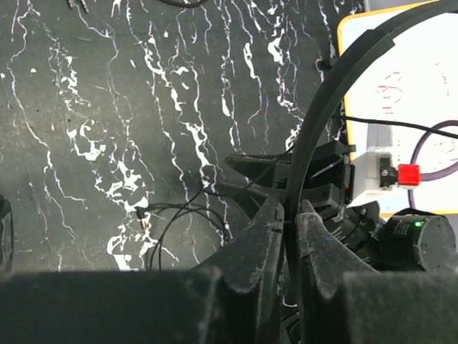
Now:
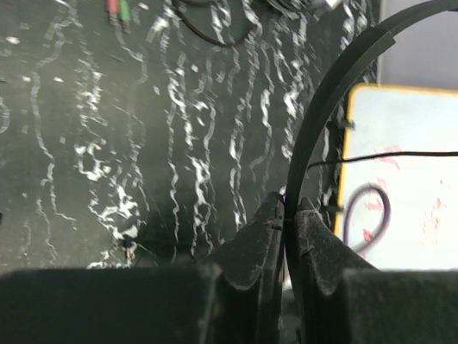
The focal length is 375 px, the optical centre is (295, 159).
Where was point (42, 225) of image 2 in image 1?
[54, 209]
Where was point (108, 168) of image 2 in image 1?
[103, 147]
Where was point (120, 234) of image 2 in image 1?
[131, 207]
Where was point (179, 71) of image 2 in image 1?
[150, 40]
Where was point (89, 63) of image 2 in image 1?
[57, 49]
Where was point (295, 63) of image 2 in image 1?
[270, 10]
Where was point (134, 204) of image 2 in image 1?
[137, 176]
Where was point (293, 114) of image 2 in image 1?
[280, 61]
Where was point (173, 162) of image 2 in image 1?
[167, 129]
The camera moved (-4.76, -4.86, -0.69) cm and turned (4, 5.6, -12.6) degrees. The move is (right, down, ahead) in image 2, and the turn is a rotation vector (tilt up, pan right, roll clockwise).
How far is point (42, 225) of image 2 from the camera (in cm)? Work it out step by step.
In image 1: (54, 209)
Lens distortion: small
Corrected for the turn = (54, 209) rotated by (-4, -5.6, 12.6) degrees = (-12, 178)
Disparity in x = -12 − 42 = -54 px
Pixels from centre = -12 − 295 = -307 px
Depth = (focal length × move right − pixels from centre × move ahead) / disparity = (375 × (-4.76) − (-307) × (-0.69)) / (-54) = (-1785 − 211.83) / (-54) = -1996.83 / (-54) = 37.0 cm
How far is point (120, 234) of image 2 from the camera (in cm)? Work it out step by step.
In image 1: (131, 207)
Lens distortion: small
Corrected for the turn = (131, 207) rotated by (-4, -5.6, 12.6) degrees = (74, 193)
Disparity in x = 74 − 120 = -46 px
Pixels from centre = 74 − 295 = -221 px
Depth = (focal length × move right − pixels from centre × move ahead) / disparity = (375 × (-4.76) − (-221) × (-0.69)) / (-46) = (-1785 − 152.49) / (-46) = -1937.49 / (-46) = 42.1 cm
